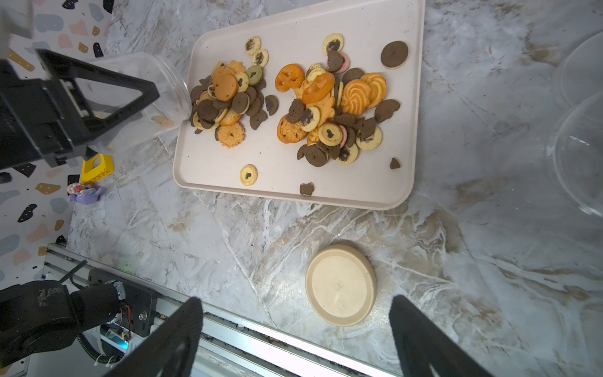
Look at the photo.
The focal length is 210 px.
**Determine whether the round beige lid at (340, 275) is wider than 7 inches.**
No

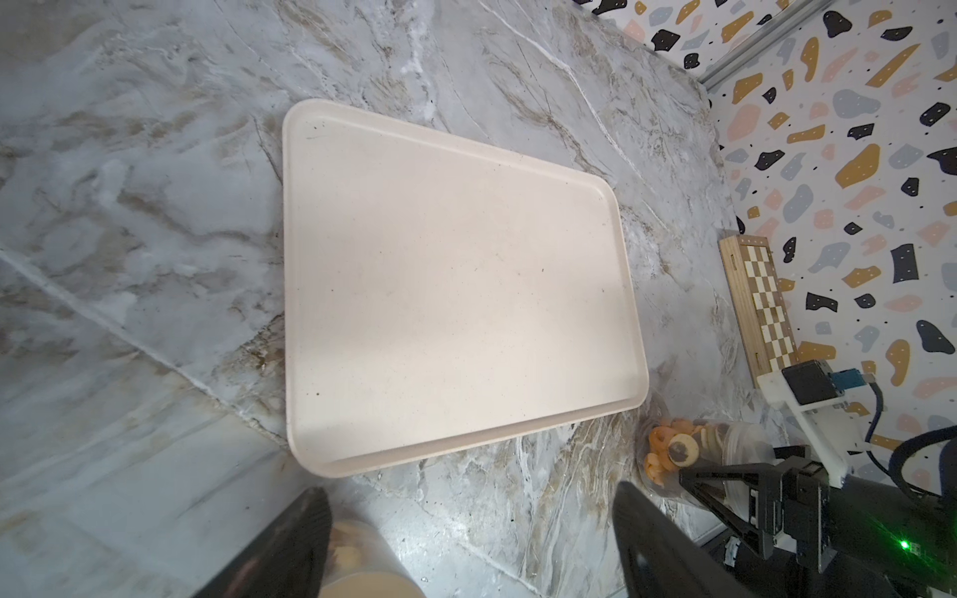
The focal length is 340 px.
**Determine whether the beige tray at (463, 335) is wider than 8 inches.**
Yes

